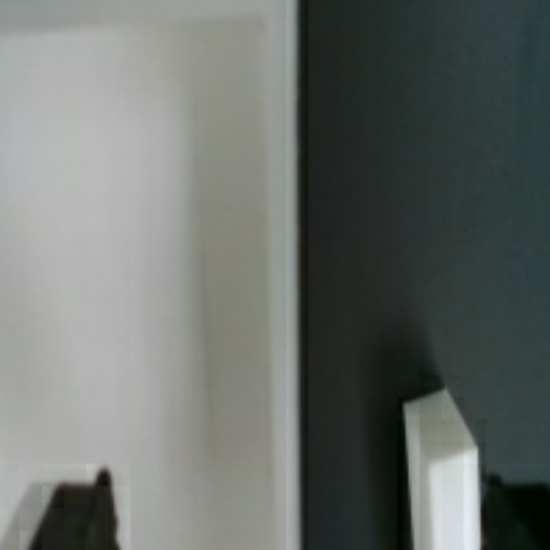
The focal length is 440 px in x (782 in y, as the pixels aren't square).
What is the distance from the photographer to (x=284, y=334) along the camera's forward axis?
0.200m

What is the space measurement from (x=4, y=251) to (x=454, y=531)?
0.203 meters

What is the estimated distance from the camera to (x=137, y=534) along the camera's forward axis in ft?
0.698

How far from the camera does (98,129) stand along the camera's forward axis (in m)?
0.180

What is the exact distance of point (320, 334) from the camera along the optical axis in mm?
201

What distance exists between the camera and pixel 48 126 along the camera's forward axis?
0.586ft

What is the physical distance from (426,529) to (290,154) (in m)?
0.111

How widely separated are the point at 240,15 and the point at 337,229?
65 millimetres

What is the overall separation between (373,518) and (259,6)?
0.482 feet

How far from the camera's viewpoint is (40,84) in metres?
0.176

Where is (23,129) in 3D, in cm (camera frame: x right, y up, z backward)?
(-10.2, 3.3, -17.8)

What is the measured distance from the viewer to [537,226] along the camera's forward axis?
199 mm

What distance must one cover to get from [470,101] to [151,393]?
157mm

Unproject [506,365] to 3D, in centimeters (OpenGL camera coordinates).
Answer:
(11.0, -2.4, -21.0)

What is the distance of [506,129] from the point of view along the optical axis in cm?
19.0

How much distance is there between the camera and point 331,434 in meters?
0.211

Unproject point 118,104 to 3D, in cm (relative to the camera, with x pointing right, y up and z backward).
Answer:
(-6.4, 3.9, -17.9)

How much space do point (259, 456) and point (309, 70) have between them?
103mm

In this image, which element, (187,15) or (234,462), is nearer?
(187,15)
